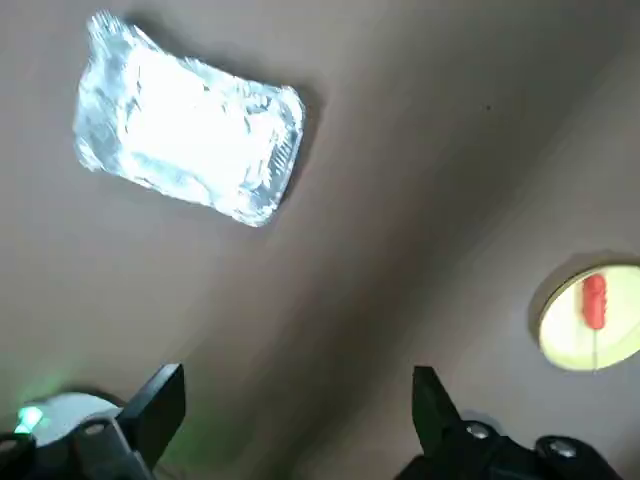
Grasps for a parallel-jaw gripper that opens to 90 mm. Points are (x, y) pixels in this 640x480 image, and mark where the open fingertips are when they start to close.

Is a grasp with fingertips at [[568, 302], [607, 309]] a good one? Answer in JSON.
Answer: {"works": true}

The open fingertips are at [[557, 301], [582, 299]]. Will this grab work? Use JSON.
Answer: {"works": false, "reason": "finger_hits_object"}

